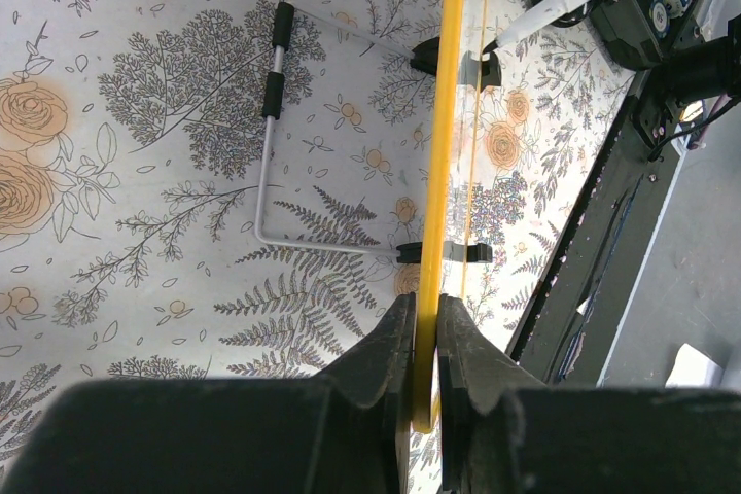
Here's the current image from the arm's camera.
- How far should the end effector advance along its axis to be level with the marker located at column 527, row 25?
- Approx. 10.2 cm.
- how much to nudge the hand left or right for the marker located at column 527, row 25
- 3.8 cm to the right.
